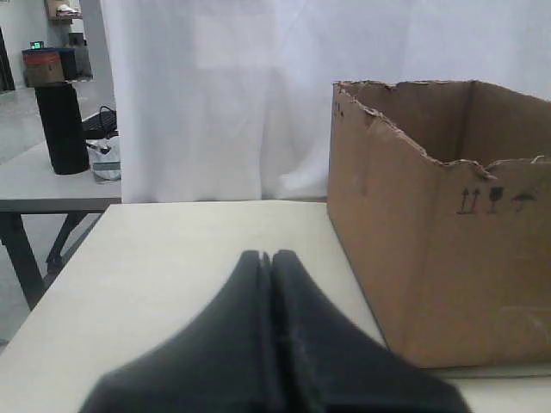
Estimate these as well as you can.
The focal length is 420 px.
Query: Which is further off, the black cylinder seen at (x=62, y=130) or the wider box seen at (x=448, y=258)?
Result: The black cylinder.
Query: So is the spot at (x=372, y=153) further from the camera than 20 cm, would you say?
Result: Yes.
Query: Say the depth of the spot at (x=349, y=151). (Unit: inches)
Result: 18.6 in.
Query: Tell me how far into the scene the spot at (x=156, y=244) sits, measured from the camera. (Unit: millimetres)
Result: 580 mm.
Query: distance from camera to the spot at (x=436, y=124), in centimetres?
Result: 56.3 cm.
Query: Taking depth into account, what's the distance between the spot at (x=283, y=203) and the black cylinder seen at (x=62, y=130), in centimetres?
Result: 54.8 cm.
